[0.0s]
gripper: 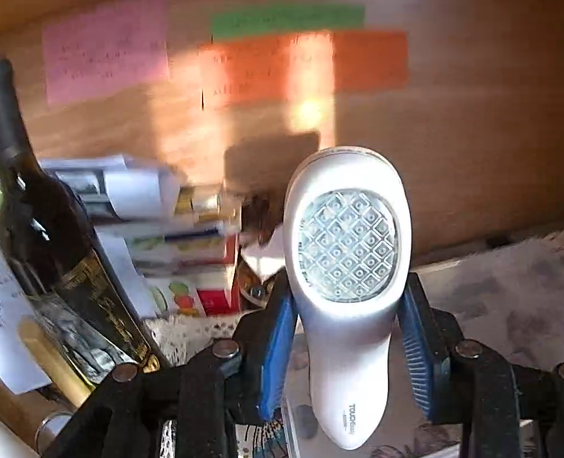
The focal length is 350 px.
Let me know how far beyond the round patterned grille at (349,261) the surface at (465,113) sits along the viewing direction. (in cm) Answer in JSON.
{"result_cm": 23}
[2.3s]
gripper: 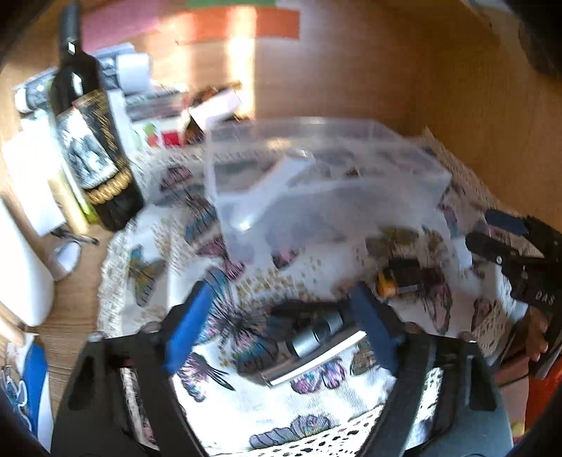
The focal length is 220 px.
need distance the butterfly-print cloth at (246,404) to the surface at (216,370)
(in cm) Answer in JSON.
{"result_cm": 3}
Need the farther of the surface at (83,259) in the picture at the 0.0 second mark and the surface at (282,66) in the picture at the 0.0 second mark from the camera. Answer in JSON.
{"result": "surface at (282,66) in the picture at the 0.0 second mark"}
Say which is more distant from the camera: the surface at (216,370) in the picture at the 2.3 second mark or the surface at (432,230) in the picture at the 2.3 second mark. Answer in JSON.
{"result": "surface at (432,230) in the picture at the 2.3 second mark"}
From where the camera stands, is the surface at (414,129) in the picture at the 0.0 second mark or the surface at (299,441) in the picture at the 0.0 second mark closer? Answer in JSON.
{"result": "surface at (299,441) in the picture at the 0.0 second mark"}
